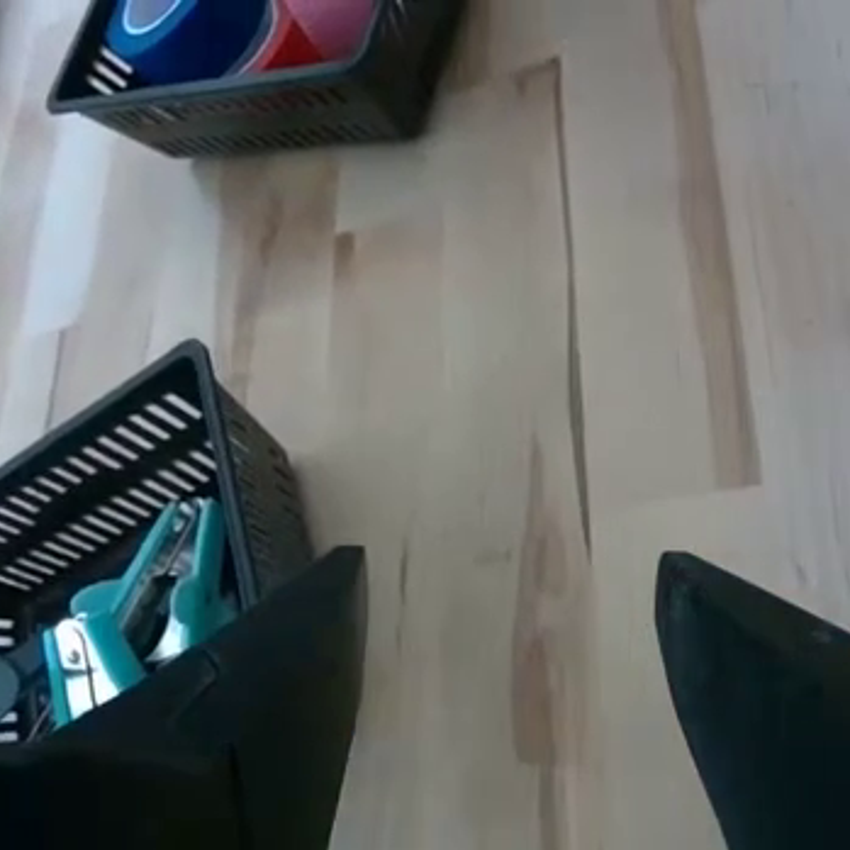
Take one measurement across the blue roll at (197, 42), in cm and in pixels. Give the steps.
Physical span ≈ 5.6 cm
Opposite edges: (108, 42), (254, 42)
Span in the image = 254 - 108 = 146 px
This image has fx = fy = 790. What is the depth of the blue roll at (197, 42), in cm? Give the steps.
Distance from the camera = focal length * physical span / span in the image = 790 * 5.6 / 146 = 30.3 cm
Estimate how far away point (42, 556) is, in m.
0.279
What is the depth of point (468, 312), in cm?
24.7
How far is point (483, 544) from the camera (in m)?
0.220
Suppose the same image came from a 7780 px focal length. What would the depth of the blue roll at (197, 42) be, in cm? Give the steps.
Distance from the camera = focal length * physical span / span in the image = 7780 * 5.6 / 146 = 298.4 cm
